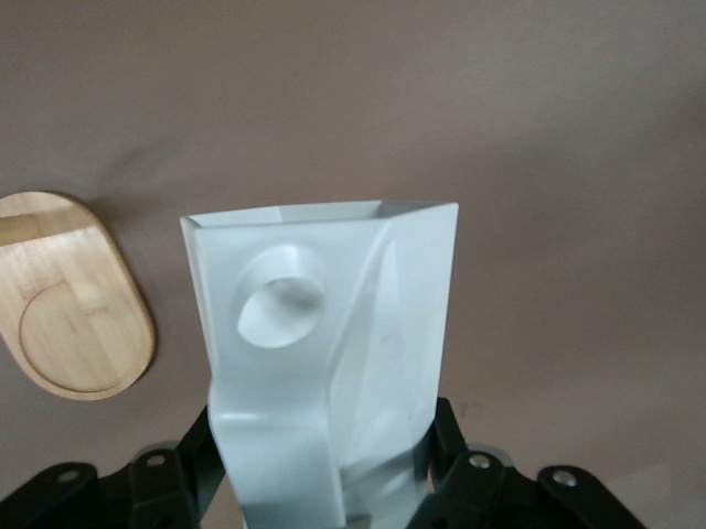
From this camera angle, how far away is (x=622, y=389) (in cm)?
52.2

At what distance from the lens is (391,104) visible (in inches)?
16.88

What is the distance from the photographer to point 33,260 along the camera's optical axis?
0.413 m

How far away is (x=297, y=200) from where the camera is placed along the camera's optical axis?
1.438 feet

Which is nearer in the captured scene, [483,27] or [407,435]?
[407,435]

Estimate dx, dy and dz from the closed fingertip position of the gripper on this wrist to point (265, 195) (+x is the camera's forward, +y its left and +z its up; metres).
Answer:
(0.270, 0.082, 0.137)

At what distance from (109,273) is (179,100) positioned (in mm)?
184

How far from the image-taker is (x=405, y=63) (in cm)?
42.2

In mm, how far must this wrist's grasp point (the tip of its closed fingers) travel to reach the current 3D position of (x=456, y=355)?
351

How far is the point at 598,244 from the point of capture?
0.481m

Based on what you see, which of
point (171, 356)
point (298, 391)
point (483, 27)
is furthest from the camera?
point (171, 356)

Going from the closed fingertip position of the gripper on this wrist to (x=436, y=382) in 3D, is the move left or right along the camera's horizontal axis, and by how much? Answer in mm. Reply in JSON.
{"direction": "right", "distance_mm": 35}

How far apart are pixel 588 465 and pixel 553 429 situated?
76 millimetres

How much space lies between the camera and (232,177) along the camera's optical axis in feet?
1.403

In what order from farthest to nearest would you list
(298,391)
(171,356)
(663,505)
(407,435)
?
(663,505)
(171,356)
(407,435)
(298,391)

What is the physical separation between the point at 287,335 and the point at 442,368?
1.372 ft

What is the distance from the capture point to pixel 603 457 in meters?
0.540

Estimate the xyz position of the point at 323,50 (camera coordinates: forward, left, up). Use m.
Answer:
(0.412, 0.032, 0.213)

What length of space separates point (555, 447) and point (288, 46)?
1.811 ft

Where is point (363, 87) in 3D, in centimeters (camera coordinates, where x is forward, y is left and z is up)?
(42.3, -0.7, 18.0)

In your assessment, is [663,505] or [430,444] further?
[663,505]

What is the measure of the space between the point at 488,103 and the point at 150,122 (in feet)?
1.105

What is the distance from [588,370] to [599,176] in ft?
0.752

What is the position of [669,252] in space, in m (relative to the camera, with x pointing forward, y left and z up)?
(0.492, -0.363, 0.019)

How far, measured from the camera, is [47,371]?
1.437 ft

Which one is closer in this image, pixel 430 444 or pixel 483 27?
pixel 430 444

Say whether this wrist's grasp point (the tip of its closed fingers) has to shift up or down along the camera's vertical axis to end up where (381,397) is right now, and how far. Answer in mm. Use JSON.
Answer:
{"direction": "up", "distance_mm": 27}
